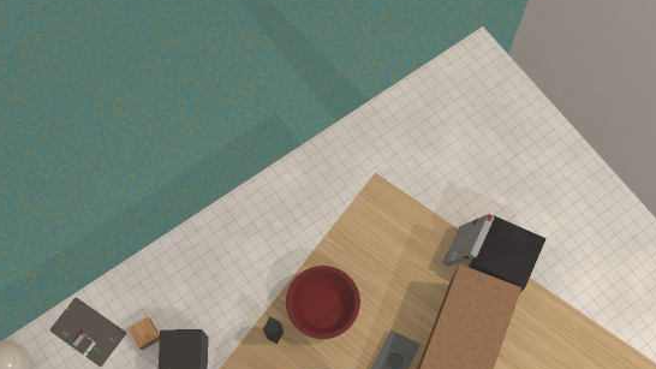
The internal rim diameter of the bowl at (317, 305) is 8.4 centimetres.
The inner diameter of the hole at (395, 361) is 2.1 centimetres.
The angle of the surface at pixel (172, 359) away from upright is 90 degrees.
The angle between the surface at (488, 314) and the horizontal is 0 degrees.
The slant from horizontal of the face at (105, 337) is 0 degrees.
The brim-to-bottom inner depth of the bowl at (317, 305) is 3.3 centimetres.
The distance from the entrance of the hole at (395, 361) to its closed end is 0.9 centimetres.
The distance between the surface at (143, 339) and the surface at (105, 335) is 5.8 centimetres.
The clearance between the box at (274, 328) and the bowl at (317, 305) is 1.3 centimetres.
